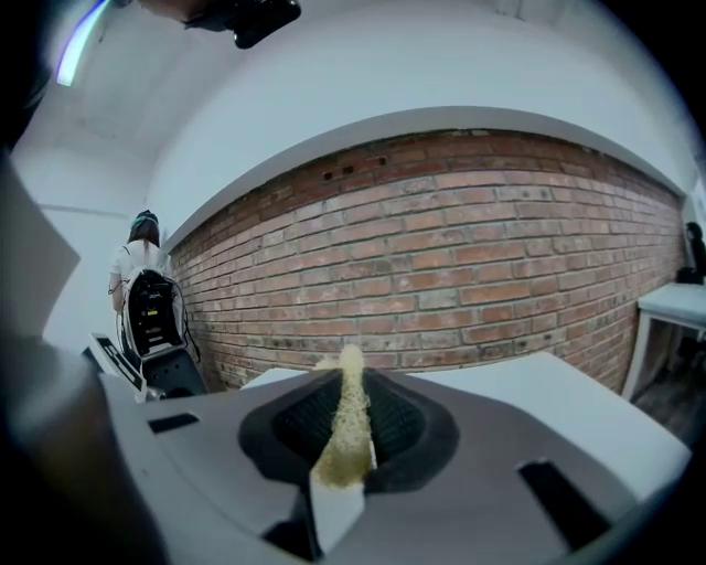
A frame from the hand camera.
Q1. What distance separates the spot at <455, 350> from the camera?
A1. approximately 432 millimetres

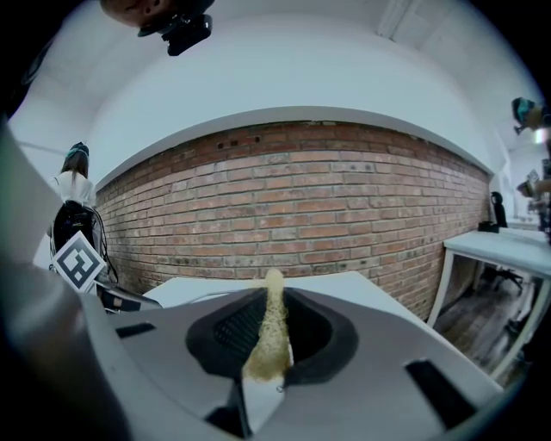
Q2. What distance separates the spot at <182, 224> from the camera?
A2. approximately 603 millimetres

